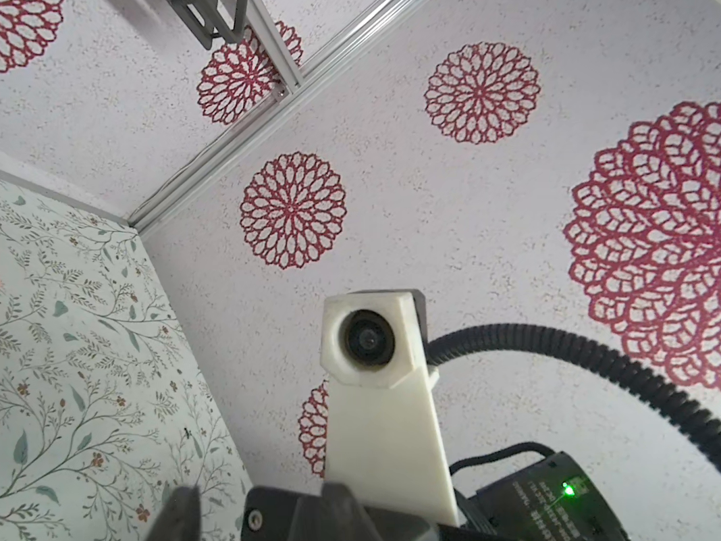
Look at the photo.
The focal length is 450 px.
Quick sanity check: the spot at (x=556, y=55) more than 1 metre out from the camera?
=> no
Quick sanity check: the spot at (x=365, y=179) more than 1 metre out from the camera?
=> no
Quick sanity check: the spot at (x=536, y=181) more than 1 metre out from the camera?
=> no
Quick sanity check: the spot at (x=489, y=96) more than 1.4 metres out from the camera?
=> no
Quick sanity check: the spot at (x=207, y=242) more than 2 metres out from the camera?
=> no
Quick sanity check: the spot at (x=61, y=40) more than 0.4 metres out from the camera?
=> yes
